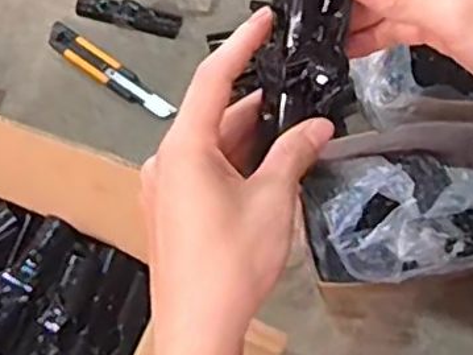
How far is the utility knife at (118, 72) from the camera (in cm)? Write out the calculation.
Edges: (50, 32), (174, 117)
Real size across the view ≈ 17.9 cm
Size in the image = √((174 - 50)² + (117 - 32)²) = 150 px
Focal length ≈ 770 px
Distance from the camera = focal length · real size / size in the image = 770 · 17.9 / 150 = 91.9 cm
